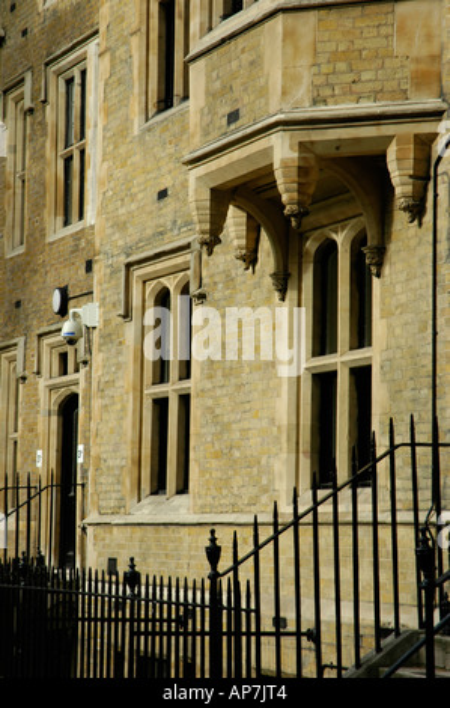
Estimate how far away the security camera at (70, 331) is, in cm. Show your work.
Opposite edges: (72, 314), (72, 346)
Physical size ≈ 35.9 cm
Apparent size = 346 − 314 = 32 px
Focal length ≈ 2550 px
Depth = focal length × physical size ÷ apparent size = 2550 × 35.9 ÷ 32 = 2860.8 cm
